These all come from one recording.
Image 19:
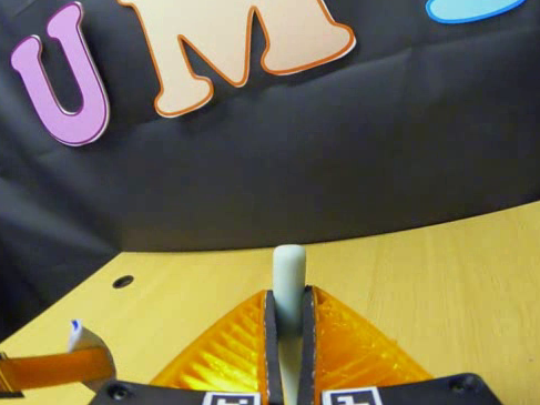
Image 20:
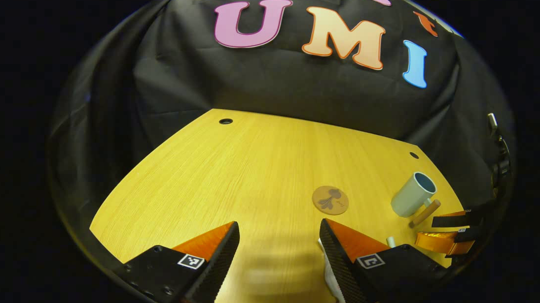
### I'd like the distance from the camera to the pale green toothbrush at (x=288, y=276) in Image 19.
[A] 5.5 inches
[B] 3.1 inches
A

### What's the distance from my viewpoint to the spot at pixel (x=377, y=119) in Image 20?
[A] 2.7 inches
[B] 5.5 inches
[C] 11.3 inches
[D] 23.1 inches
D

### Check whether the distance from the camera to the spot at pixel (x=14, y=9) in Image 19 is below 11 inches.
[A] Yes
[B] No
B

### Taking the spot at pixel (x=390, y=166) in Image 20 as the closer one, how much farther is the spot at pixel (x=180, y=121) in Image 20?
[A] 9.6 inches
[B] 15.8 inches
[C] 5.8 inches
A

